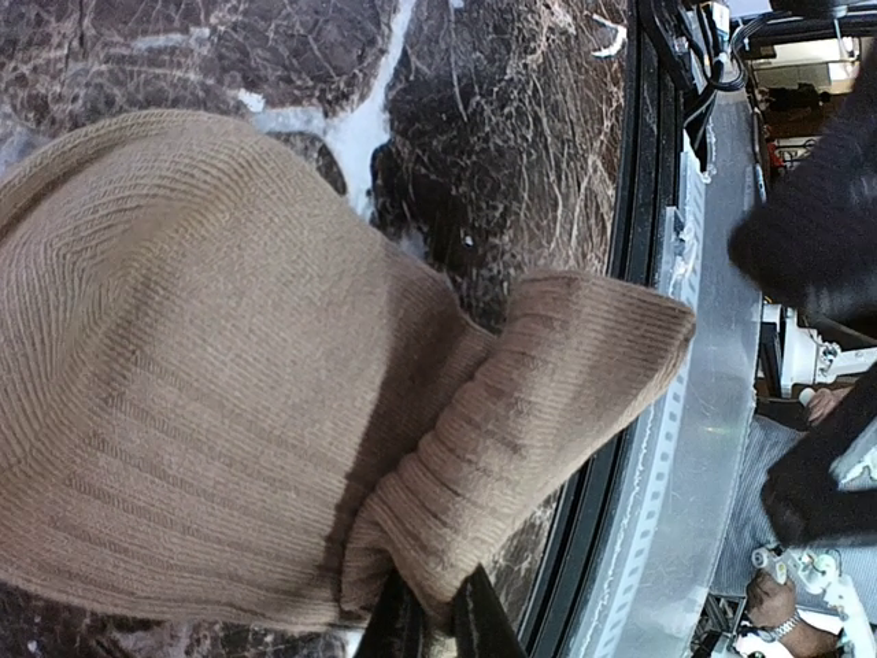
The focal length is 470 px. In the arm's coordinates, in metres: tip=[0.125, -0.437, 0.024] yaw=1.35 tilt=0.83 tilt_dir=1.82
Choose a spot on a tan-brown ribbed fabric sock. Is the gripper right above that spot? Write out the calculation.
Tan-brown ribbed fabric sock: at (226, 357)
Going straight down, the gripper lands at: (400, 559)
Offset right in the image ≈ -0.038 m
Offset up in the image ≈ 0.053 m
Image right, in the arm's axes = (cos(yaw), sin(yaw)) = (cos(1.35), sin(1.35)) = (0.219, 0.976)
Image up, in the arm's axes = (-sin(yaw), cos(yaw)) = (-0.976, 0.219)
Move = offset right * image right + offset up * image up = -0.038 * (0.219, 0.976) + 0.053 * (-0.976, 0.219) = (-0.060, -0.025) m
Goal = tip + move = (0.125, -0.437) + (-0.060, -0.025) = (0.065, -0.462) m
Length of the move = sqrt((-0.060)^2 + (-0.025)^2) = 0.065 m
Lined up (within 0.02 m)? 0.065 >= 0.02, so no
